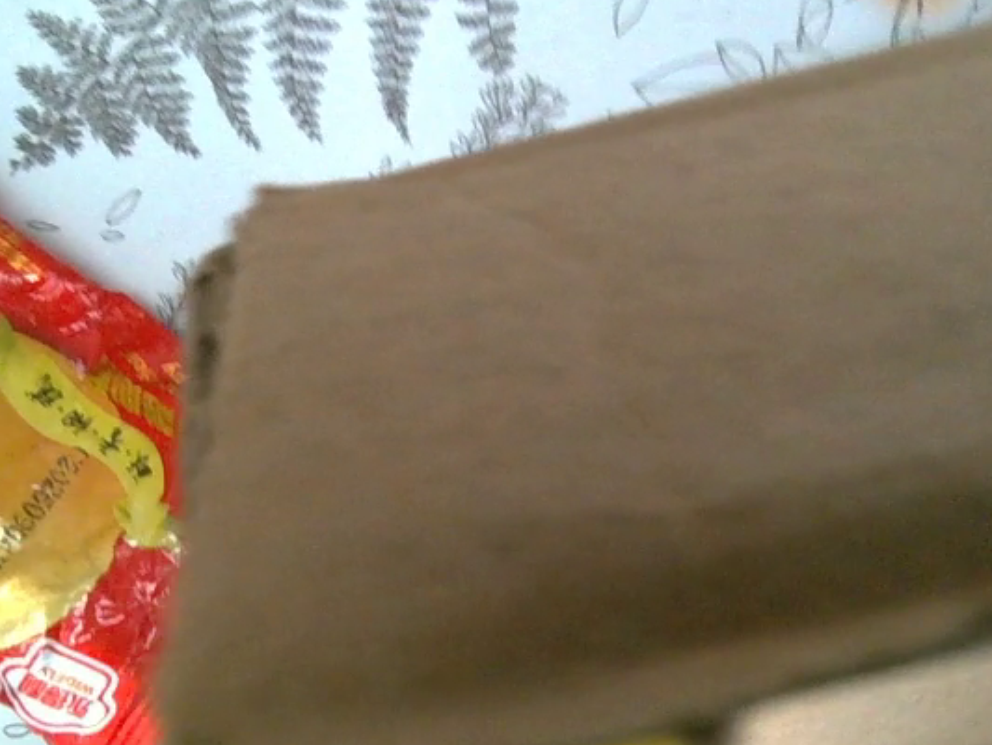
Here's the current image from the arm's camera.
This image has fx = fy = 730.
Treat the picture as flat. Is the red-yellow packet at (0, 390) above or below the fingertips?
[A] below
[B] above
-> B
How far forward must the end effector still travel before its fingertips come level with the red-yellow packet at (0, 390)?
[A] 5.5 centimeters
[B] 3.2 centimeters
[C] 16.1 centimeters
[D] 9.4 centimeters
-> A
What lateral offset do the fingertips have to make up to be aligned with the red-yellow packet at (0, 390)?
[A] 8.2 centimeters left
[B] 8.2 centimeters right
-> A
